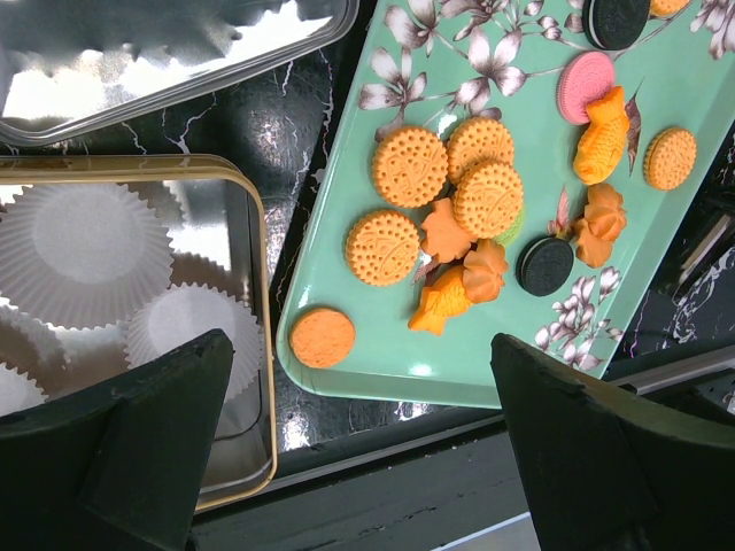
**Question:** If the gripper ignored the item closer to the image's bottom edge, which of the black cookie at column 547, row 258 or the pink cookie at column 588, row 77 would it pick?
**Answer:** The pink cookie

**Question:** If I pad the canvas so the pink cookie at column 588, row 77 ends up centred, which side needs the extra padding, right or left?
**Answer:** Right

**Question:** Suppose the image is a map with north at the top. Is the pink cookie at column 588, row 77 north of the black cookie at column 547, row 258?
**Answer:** Yes

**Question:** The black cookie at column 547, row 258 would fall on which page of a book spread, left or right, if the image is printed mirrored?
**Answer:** Left

